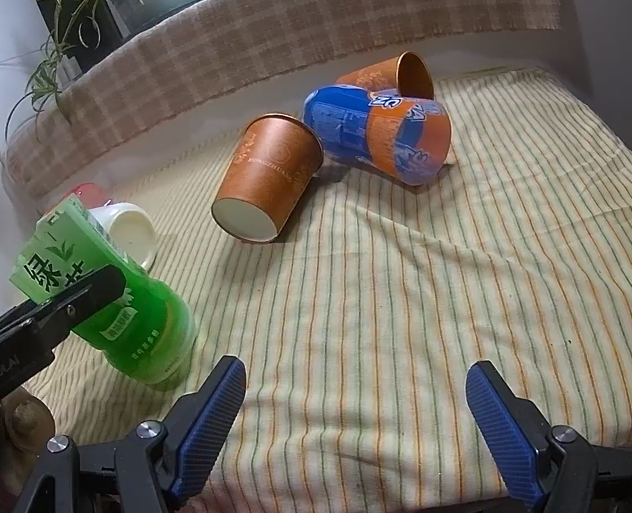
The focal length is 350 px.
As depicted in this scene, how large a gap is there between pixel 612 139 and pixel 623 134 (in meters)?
0.306

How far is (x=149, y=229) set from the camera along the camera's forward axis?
0.293m

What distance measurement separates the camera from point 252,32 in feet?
1.131

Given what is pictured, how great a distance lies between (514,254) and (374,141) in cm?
12.1

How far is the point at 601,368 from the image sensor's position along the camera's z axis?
4.61 inches

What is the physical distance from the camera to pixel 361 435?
0.470 ft

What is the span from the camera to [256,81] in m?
0.394

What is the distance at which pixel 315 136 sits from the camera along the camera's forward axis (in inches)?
10.43

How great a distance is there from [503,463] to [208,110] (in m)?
0.481

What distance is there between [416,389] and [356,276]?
82 mm

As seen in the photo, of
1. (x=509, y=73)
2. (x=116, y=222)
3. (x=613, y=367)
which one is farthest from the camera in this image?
(x=509, y=73)

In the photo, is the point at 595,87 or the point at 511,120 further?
the point at 595,87

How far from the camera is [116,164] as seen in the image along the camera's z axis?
48.8 centimetres

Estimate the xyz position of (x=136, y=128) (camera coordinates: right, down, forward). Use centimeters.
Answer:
(-26.7, -18.7, 43.6)

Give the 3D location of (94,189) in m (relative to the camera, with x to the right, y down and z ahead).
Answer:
(-0.272, -0.082, 0.352)

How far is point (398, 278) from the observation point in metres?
0.199

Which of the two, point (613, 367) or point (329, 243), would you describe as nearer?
point (613, 367)
